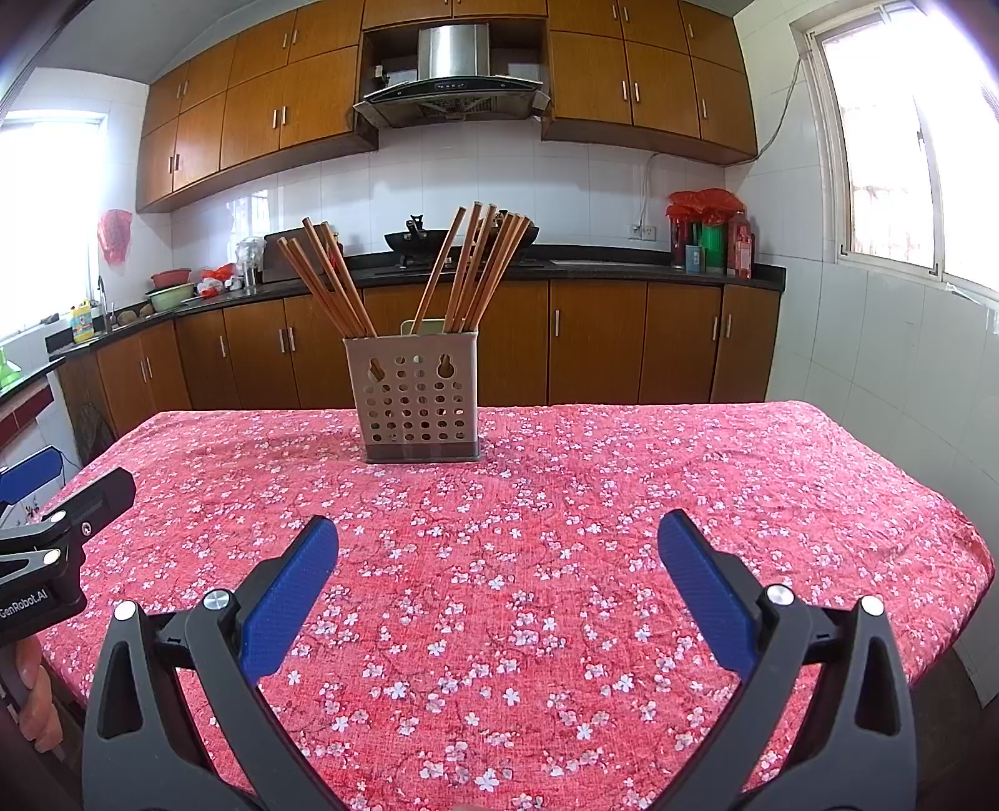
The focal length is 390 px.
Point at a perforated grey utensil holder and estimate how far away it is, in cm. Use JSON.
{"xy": [414, 387], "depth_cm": 38.1}
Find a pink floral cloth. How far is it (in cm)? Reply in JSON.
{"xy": [497, 645], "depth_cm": 20.7}
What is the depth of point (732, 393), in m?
1.666
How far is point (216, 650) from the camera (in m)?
0.047
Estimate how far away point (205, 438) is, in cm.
44.8
